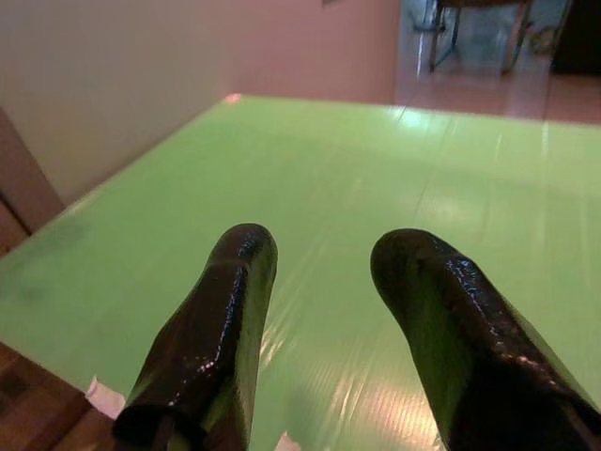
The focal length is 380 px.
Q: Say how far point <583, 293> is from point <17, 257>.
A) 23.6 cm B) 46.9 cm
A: B
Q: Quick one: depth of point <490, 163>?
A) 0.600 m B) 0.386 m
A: B
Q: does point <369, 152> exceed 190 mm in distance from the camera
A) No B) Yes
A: B
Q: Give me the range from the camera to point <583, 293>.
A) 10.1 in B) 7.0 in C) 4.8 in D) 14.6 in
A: A
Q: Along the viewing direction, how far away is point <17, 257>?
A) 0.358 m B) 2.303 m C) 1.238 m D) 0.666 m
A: A
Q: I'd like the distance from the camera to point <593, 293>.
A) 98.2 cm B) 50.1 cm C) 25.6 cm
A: C
